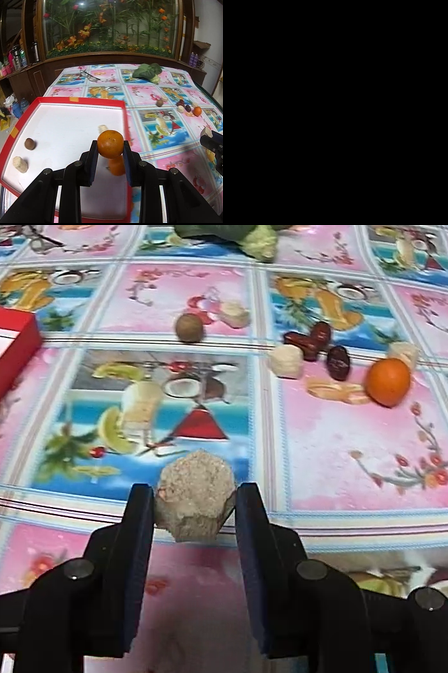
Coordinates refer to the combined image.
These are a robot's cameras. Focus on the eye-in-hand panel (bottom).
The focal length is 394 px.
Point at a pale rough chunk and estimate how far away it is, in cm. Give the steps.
Position in the image: (195, 502)
Edge pixels: (193, 542), (197, 450)
Size in pixels = √((197 − 193)² + (542 − 450)²) = 92 px
True size ≈ 2.9 cm
Distance from the camera = focal length × true size / size in pixels = 394 × 2.9 / 92 = 12.4 cm
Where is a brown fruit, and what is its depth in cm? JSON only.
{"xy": [189, 326], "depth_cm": 27.5}
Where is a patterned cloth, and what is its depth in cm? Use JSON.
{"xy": [355, 476], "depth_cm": 20.2}
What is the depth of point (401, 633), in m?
0.062
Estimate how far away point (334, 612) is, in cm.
6.3
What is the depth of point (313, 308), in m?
0.324
